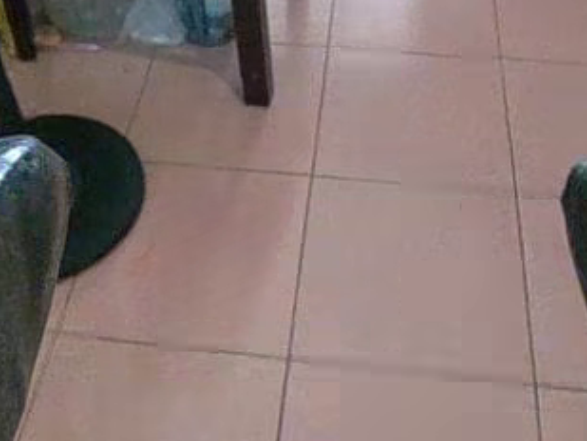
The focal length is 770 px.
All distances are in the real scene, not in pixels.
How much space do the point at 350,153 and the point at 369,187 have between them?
6.2cm

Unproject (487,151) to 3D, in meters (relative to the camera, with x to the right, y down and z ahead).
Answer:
(0.262, -0.094, 1.039)

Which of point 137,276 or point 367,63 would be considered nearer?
point 137,276

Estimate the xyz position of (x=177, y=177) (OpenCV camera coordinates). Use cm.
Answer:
(-15.3, -5.7, 102.5)

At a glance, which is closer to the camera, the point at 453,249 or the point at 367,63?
the point at 453,249

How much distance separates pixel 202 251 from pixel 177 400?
0.186 meters

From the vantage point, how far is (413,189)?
100.5 cm

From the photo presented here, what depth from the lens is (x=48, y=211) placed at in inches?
3.71

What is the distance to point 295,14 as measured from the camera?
1.226m

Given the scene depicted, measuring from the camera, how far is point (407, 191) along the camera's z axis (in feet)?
3.292

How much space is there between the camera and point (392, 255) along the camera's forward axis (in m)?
0.950

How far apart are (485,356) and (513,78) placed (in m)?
0.447

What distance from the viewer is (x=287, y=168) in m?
1.029

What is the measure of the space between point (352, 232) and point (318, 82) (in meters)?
0.273

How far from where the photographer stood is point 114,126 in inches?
42.70

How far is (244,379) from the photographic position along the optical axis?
34.25 inches

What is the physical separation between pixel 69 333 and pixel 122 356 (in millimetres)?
71

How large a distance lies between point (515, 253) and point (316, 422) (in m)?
0.319

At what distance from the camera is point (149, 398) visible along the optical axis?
860 mm

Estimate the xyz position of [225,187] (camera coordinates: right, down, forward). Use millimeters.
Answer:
(-89, -44, 1014)
